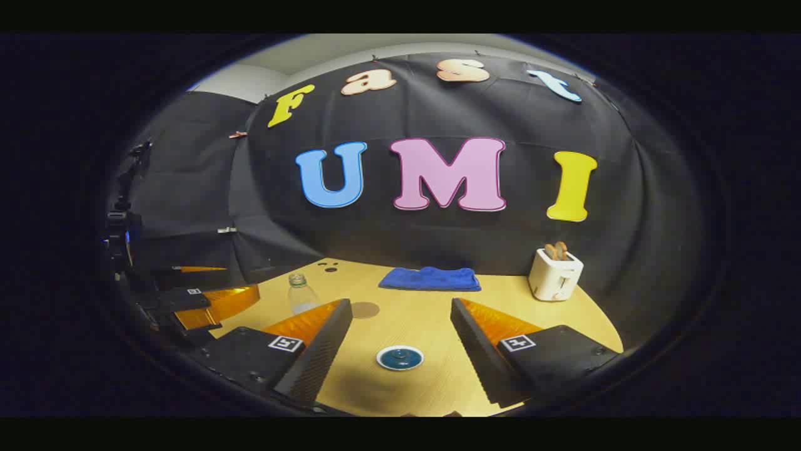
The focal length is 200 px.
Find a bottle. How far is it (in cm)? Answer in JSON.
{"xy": [304, 301], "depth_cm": 29.2}
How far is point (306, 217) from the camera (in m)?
0.820
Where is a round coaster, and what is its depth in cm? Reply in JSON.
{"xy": [398, 357], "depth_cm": 33.8}
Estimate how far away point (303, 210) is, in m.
0.812
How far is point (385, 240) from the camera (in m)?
0.772
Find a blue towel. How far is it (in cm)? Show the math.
Position in the image: (432, 279)
Edge pixels: (384, 278), (477, 279)
Span in pixels = √((477 − 384)² + (279 − 278)²) = 93 px
Actual span ≈ 33.3 cm
Distance = focal length × actual span / span in pixels = 200 × 33.3 / 93 = 71.6 cm
